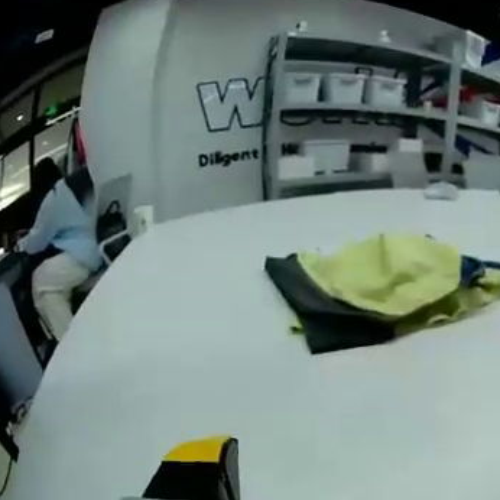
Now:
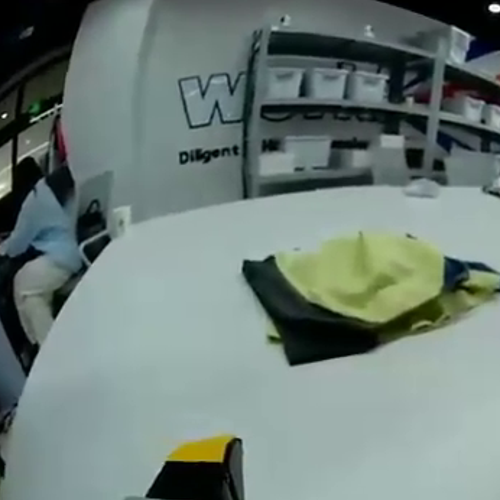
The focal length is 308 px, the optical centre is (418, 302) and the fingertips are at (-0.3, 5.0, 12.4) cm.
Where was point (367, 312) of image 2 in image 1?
[387, 306]
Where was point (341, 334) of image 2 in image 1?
[361, 326]
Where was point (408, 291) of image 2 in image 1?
[426, 287]
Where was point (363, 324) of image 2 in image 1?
[382, 317]
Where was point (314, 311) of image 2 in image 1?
[335, 305]
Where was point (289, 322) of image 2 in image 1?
[311, 315]
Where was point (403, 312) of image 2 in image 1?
[421, 306]
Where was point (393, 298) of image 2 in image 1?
[412, 294]
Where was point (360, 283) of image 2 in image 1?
[380, 280]
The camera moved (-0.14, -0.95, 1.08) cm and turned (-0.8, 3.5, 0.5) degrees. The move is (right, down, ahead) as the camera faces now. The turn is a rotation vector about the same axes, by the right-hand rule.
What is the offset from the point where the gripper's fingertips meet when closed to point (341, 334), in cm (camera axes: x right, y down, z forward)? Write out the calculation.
In image 1: (361, 326)
Lens distortion: too large to triangulate
Estimated depth ≈ 28.9 cm
Right of the camera ≈ -7.4 cm
Down from the camera ≈ 3.1 cm
From the fingertips = (right, down, depth) - fingertips = (-7.4, 3.1, 28.9) - (-0.3, 5.0, 12.4) = (-7.1, -1.9, 16.5) cm
Between the fingers? no
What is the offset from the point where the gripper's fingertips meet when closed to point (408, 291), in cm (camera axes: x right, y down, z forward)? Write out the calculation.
In image 1: (426, 287)
Lens distortion: small
Without the rotation = (426, 287) rotated by (0.8, -3.5, -0.5) degrees = (407, 283)
Parallax in y = 283 - 291 = -8 px, too small to triangulate
Estimated depth ≈ 36.8 cm
Right of the camera = (x - centre x) * depth / focal length = (408 - 418) * 36.8 / 308 = -1.2 cm
Down from the camera = (y - centre y) * depth / focal length = (291 - 302) * 36.8 / 308 = -1.3 cm
From the fingertips = (right, down, depth) - fingertips = (-1.2, -1.3, 36.8) - (-0.3, 5.0, 12.4) = (-0.9, -6.3, 24.4) cm
Between the fingers? no
